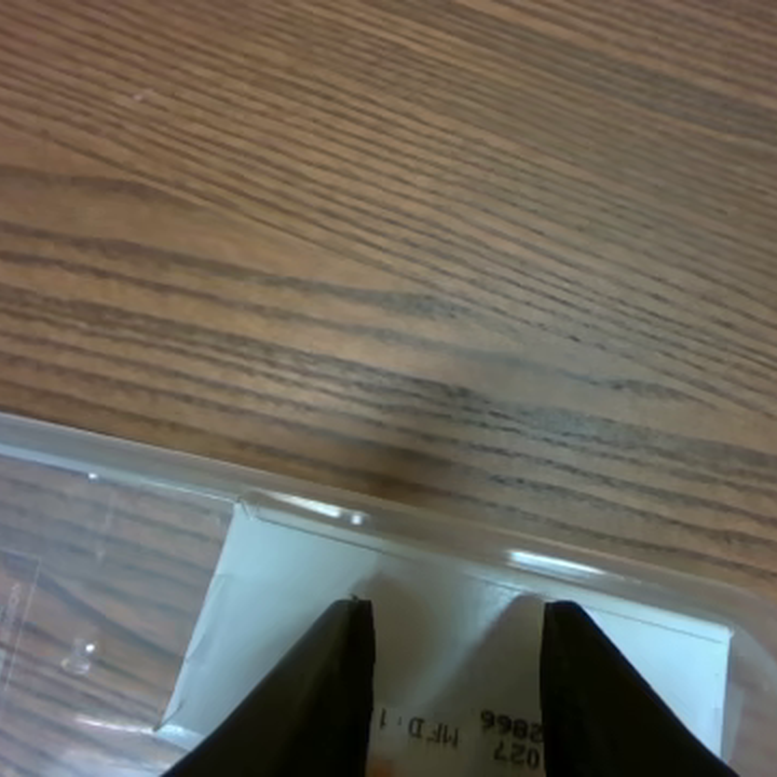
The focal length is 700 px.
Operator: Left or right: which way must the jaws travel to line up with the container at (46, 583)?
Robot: left
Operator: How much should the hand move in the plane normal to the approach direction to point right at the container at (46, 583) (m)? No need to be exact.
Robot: 0.12 to the left, 0.07 down
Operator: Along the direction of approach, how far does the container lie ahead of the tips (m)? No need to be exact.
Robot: 0.09
